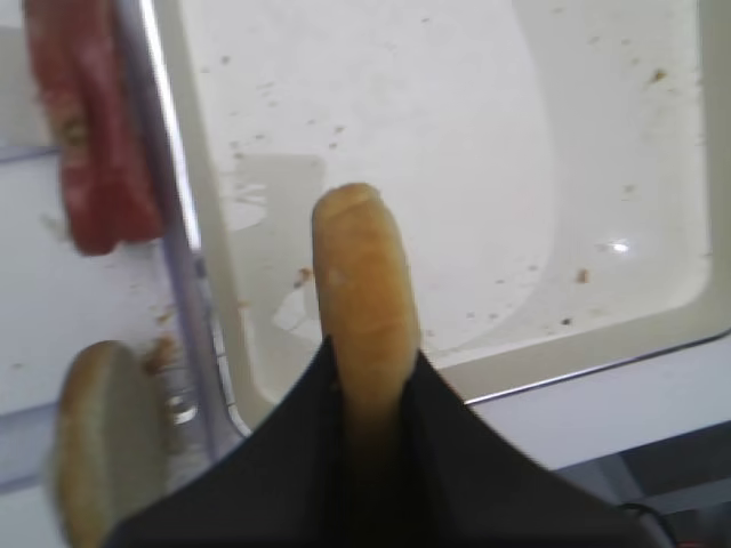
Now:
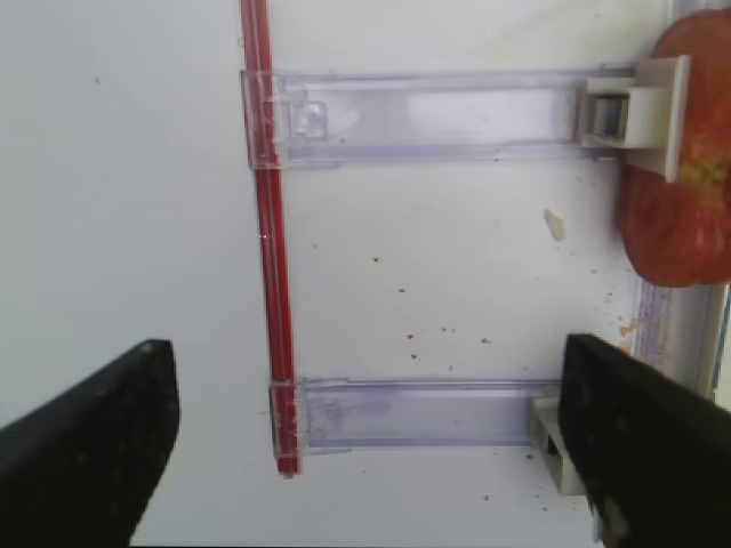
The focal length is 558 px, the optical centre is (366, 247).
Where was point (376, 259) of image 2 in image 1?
out of view
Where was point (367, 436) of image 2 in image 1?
out of view
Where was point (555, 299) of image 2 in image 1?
[81, 302]
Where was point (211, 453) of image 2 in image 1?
out of view
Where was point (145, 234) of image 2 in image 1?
out of view
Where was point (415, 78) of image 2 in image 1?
out of view
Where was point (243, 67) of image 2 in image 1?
out of view
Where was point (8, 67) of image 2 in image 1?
out of view
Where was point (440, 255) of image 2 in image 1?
out of view
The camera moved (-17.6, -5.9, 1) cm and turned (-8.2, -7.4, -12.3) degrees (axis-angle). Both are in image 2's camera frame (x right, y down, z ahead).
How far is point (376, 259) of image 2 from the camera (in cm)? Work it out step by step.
Same point in image 1: out of view, so can't triangulate
Depth ≈ 24.8 cm
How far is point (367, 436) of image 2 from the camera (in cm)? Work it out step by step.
Same point in image 1: out of view, so can't triangulate
Depth ≈ 27.4 cm
